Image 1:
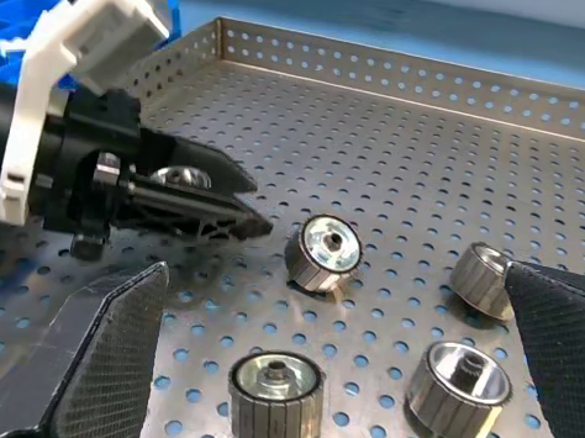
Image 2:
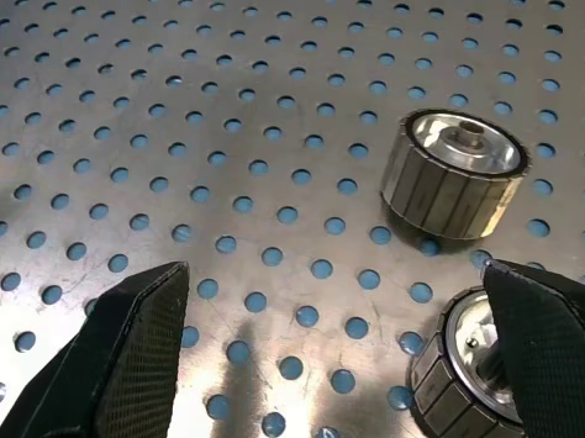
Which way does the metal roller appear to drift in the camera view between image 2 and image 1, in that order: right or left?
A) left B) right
A
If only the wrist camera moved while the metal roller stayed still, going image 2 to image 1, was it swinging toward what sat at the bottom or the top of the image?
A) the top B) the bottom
A
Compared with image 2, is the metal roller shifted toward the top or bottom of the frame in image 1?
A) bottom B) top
A
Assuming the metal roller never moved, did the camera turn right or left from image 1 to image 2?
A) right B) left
B
